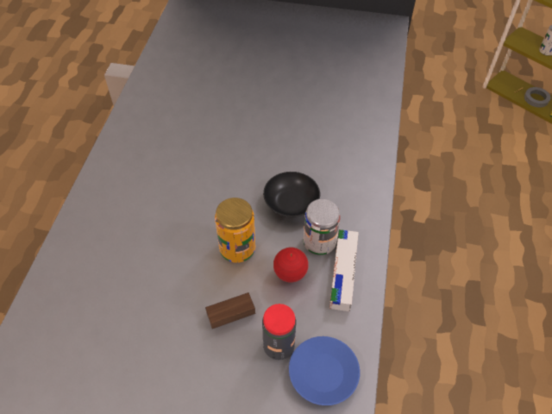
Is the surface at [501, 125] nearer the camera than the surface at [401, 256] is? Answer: No.
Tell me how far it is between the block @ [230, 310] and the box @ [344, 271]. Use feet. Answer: 0.9
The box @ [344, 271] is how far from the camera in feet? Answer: 4.3
